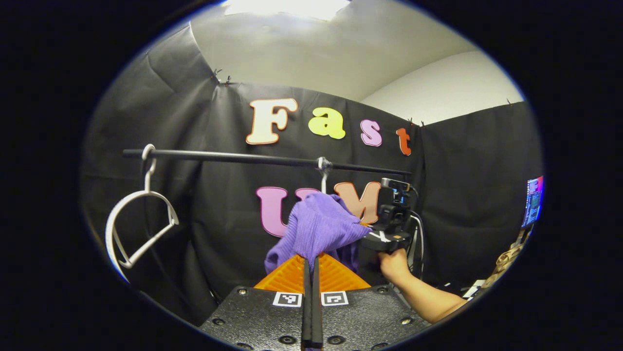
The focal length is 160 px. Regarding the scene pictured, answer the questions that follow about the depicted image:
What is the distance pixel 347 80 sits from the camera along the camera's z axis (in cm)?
179.5

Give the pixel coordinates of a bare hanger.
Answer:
(138,226)

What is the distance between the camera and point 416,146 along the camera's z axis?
0.985m

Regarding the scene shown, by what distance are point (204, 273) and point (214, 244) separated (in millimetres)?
225

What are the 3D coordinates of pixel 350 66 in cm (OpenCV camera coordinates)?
(51.7, -169.8, 150.6)

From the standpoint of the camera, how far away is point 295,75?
1731 millimetres

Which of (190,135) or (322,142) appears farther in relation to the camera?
(322,142)

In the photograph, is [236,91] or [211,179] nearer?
[211,179]

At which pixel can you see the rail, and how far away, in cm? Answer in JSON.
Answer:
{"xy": [233, 157], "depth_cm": 24.7}

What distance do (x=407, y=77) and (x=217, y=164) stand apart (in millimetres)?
2483

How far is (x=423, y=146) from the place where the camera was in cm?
96.2

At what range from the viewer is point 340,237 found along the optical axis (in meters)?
0.142

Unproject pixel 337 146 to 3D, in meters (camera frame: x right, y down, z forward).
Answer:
(0.143, -0.206, 0.838)

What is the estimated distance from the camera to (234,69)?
1.440 m

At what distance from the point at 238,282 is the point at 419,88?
8.833ft

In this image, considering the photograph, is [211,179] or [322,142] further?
[322,142]

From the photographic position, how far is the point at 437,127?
1018mm

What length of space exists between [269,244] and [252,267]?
17.6 centimetres

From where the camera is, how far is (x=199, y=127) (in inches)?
22.04
